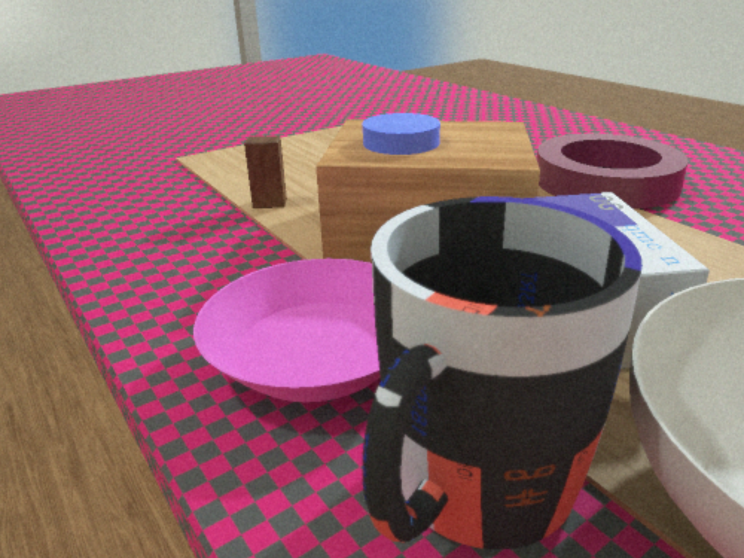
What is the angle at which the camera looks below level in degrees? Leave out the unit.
29

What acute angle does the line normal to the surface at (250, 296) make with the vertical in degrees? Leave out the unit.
52

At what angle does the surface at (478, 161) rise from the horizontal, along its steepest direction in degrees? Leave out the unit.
1

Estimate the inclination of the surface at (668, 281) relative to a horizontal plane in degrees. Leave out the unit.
89

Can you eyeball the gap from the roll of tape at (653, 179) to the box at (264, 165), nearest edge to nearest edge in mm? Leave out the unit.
199

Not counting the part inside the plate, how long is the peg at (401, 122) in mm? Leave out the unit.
13

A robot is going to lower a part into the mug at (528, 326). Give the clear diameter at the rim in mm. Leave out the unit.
69

